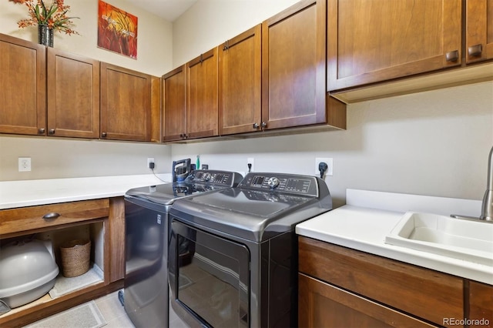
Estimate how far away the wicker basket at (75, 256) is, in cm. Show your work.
Endpoints: (75, 239), (75, 277)
Actual size ≈ 32.5 cm
Apparent size = 277 - 239 = 38 px
Focal length ≈ 220 px
Depth = focal length * actual size / apparent size = 220 * 32.5 / 38 = 188.2 cm
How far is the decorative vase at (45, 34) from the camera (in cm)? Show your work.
Endpoints: (45, 25), (45, 46)
Actual size ≈ 17.7 cm
Apparent size = 46 - 25 = 21 px
Depth = focal length * actual size / apparent size = 220 * 17.7 / 21 = 185.4 cm
